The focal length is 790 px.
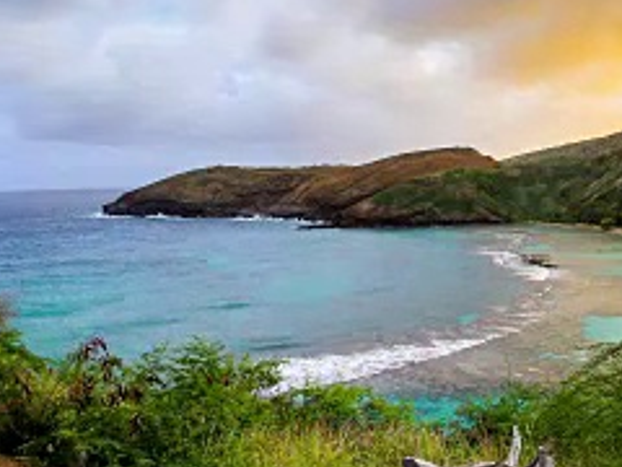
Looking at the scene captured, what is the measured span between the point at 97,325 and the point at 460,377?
1555cm

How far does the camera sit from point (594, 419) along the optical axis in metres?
8.10

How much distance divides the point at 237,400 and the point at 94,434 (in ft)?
6.83

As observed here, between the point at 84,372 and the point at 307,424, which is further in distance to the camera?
the point at 307,424

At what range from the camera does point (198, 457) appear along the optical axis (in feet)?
20.6

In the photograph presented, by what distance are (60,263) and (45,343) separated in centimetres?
3198

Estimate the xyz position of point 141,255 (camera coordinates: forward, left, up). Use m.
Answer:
(62.72, 12.64, -1.75)

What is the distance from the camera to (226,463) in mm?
6244

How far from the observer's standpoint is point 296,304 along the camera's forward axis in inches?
1341

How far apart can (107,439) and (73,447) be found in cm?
26

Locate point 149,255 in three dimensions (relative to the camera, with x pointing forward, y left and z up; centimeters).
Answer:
(6264, 1205, -175)

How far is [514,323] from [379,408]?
17.1 meters

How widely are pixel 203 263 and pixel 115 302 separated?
19.5m

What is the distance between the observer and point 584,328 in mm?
25187

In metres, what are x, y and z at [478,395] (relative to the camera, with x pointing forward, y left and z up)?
(17.62, -3.85, -3.71)

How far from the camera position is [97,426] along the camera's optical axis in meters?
6.12

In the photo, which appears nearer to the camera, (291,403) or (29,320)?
(291,403)

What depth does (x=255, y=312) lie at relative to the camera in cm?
3236

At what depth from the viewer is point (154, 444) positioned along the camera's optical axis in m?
6.25

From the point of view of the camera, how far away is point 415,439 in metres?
7.68

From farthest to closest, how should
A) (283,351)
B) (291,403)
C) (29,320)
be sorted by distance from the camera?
(29,320) > (283,351) > (291,403)

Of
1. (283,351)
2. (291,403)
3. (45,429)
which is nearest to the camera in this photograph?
(45,429)

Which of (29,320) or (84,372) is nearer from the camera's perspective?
(84,372)
